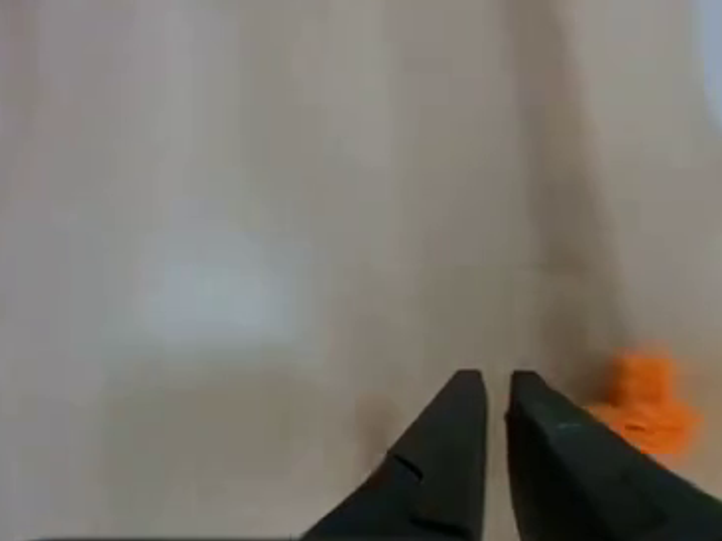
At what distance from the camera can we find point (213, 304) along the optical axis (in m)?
0.141

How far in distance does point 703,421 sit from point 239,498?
105 millimetres

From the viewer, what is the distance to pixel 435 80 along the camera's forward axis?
14.2 cm

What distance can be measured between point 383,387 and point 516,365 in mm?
30

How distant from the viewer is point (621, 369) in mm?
138

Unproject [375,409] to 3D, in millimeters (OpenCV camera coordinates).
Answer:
(4, 30, 139)

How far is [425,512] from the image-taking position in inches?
2.40

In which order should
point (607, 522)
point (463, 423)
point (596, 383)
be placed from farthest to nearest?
point (596, 383), point (463, 423), point (607, 522)

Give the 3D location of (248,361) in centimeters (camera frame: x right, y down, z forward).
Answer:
(-2.3, 1.9, 14.1)

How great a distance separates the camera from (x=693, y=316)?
138mm

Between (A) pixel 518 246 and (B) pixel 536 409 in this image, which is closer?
(B) pixel 536 409

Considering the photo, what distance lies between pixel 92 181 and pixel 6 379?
0.146 feet

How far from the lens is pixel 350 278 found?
0.141 meters

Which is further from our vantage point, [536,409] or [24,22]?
[24,22]

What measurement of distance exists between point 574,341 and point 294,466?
6.7 centimetres

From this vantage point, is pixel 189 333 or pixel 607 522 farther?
pixel 189 333

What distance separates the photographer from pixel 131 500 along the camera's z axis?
0.459ft

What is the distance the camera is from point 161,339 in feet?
0.463

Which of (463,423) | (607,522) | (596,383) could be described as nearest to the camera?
(607,522)

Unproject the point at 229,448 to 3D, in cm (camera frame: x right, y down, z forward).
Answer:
(-2.7, 3.8, 14.0)

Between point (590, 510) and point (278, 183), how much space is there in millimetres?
99

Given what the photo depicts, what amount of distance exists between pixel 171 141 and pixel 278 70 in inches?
1.07

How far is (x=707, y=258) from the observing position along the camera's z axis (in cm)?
13.9
